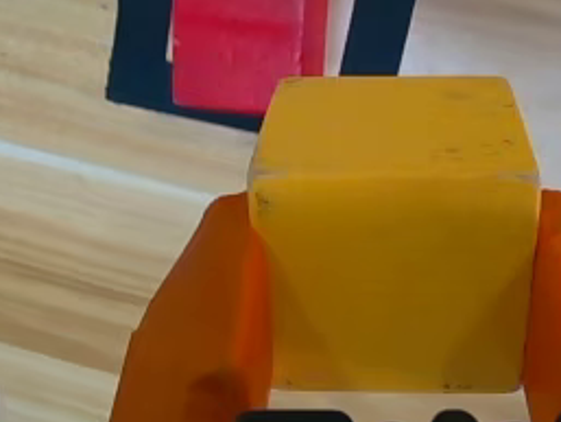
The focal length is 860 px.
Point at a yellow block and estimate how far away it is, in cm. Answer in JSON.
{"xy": [394, 184], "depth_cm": 12.3}
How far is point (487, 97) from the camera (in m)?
0.142
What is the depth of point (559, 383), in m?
0.110
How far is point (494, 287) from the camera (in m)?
0.130
